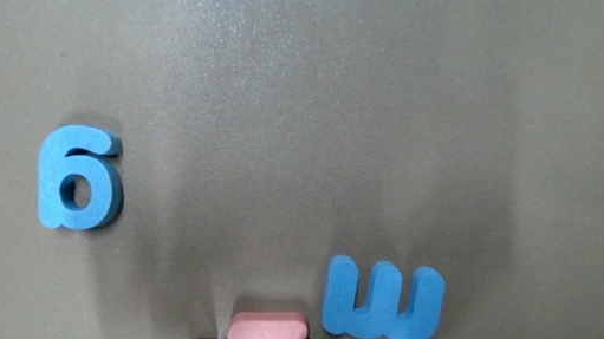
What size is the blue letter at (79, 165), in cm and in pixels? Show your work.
Physical span ≈ 3.2 cm
Edge pixels: (79, 125), (79, 229)
Span in pixels = 229 − 125 = 104 px
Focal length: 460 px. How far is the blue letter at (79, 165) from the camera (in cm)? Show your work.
Distance from the camera = focal length × physical span / span in pixels = 460 × 3.2 / 104 = 14.2 cm
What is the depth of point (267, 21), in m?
0.144
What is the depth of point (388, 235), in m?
0.149
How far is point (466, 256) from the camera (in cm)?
14.9
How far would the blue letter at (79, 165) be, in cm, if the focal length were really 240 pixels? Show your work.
Distance from the camera = focal length × physical span / span in pixels = 240 × 3.2 / 104 = 7.4 cm
